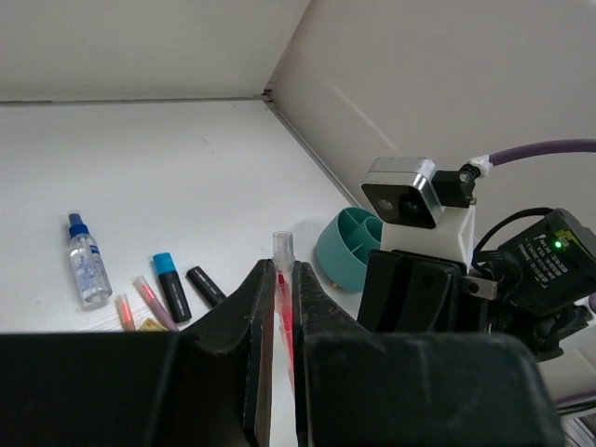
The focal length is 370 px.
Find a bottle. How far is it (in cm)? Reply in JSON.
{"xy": [94, 286], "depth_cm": 43.7}
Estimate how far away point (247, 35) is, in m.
0.775
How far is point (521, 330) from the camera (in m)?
0.283
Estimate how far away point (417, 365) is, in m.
0.032
